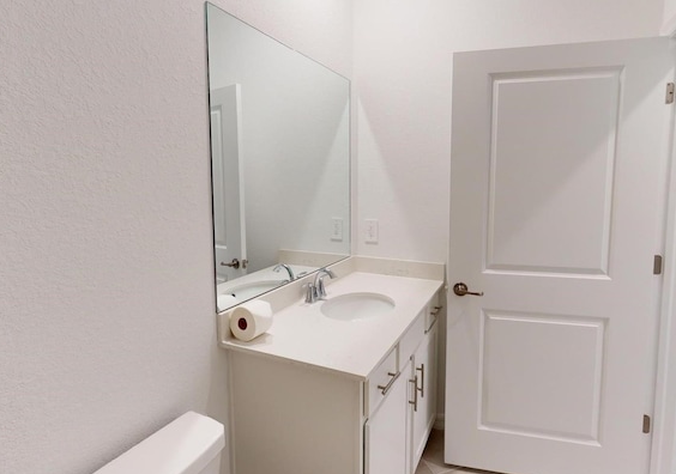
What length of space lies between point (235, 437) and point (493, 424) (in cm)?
122

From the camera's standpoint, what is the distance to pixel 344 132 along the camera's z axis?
2282 millimetres

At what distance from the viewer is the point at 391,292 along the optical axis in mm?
2019

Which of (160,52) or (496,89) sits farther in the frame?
(496,89)

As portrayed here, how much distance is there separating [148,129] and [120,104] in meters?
0.09

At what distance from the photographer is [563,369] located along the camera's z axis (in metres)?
1.84

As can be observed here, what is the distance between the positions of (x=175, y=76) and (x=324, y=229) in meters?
1.14

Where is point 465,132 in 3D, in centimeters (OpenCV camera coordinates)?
(57, -47, 183)

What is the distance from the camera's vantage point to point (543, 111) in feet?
5.66

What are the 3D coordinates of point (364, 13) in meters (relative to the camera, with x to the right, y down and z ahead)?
(0.15, -1.24, 2.29)

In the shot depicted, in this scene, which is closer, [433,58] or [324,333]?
[324,333]

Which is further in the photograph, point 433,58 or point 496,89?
point 433,58

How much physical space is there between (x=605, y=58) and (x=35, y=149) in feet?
6.36

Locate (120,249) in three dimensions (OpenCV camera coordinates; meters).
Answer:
(-0.53, 0.03, 1.04)

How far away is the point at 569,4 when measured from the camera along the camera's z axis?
6.33 feet

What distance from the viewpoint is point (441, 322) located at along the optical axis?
232 centimetres

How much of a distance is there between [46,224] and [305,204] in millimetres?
1258

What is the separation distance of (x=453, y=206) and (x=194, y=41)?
123 cm

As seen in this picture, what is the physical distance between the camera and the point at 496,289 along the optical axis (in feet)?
6.15

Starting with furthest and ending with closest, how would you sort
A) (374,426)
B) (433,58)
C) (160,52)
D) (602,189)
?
(433,58) > (602,189) > (374,426) > (160,52)

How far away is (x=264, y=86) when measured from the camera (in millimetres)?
1652

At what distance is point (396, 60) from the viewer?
2.25 metres

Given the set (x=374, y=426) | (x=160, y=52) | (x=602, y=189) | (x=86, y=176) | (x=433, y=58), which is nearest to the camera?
(x=86, y=176)
